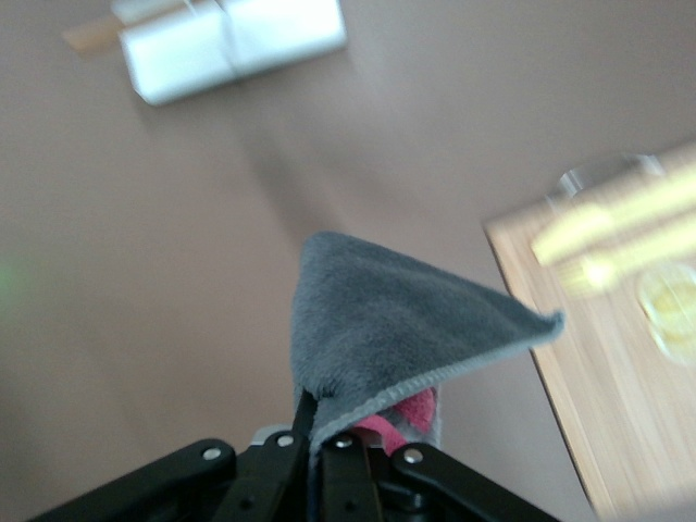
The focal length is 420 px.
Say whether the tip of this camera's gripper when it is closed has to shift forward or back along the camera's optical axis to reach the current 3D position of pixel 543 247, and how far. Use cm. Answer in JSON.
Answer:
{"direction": "forward", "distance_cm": 26.4}

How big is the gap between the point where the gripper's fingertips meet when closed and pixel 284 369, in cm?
34.1

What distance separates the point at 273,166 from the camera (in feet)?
1.54

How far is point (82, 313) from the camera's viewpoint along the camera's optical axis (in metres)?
0.52

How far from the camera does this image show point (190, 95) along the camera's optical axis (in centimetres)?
47.1

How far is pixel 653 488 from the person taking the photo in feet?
1.48

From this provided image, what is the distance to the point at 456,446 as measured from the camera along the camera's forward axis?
478 millimetres

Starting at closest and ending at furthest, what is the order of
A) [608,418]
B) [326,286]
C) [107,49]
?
[326,286]
[608,418]
[107,49]

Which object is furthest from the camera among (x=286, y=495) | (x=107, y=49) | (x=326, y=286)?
(x=107, y=49)

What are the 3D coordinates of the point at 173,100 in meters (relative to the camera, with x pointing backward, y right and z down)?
(-0.474, -0.202, -0.187)

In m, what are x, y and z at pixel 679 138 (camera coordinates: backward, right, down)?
(-0.417, 0.327, -0.127)

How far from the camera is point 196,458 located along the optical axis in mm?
109

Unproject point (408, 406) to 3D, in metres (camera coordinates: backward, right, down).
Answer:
(-0.133, 0.018, 0.044)

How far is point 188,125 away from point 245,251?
0.512 ft

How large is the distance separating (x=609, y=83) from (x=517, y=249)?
0.19 m

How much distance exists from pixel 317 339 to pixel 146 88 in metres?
0.45

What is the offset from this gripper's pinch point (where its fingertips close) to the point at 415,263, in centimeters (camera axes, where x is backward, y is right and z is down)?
(-1.7, 3.8, -6.3)

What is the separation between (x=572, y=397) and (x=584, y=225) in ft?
0.60

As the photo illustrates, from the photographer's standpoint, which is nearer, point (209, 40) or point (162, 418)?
point (209, 40)

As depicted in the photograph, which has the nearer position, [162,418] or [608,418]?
[608,418]

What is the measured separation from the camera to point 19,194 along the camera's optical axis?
51.0 cm

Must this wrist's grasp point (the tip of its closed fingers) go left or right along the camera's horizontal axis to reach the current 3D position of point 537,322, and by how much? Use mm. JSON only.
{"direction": "right", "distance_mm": 78}

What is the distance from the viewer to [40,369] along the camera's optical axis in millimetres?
532

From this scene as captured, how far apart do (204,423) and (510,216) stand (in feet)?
1.41

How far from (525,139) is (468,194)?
0.262 ft

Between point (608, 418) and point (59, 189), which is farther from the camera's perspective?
point (59, 189)

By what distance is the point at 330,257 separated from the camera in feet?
0.54
